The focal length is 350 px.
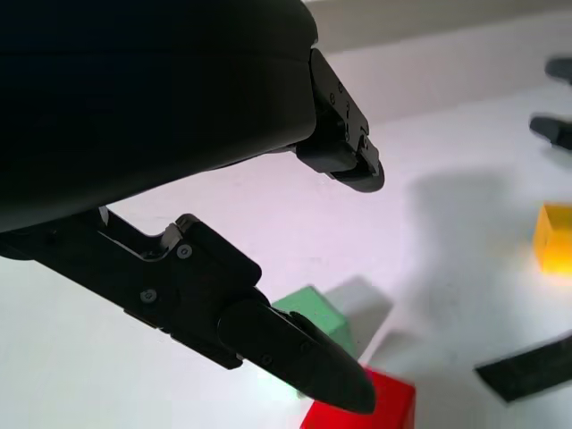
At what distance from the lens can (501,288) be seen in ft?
0.886

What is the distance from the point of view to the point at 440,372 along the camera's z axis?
23.2 cm

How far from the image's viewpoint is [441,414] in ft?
0.695

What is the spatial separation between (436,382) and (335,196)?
0.217m

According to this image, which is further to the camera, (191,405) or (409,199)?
(409,199)

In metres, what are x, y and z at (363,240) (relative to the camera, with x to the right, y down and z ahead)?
(0.075, 0.029, 0.337)

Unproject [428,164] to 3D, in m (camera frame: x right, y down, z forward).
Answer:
(0.166, -0.055, 0.404)

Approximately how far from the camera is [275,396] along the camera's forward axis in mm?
242

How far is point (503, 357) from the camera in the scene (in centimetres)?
23.1

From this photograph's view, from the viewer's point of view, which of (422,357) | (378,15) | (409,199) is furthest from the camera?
(378,15)

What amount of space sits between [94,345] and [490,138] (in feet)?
1.555

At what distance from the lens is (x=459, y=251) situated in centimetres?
30.4

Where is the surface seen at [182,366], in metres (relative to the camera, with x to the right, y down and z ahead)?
(-0.080, 0.122, 0.273)

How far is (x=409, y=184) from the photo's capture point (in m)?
0.384

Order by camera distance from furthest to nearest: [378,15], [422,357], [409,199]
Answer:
[378,15], [409,199], [422,357]

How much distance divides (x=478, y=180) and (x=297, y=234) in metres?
0.200

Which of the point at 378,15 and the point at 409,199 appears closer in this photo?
the point at 409,199

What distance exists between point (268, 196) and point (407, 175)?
16.2cm

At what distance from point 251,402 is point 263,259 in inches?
5.21

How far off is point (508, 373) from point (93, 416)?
11.53 inches

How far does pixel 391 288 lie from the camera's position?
0.953 ft

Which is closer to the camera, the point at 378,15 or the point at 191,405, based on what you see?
the point at 191,405

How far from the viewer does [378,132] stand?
1.560 feet
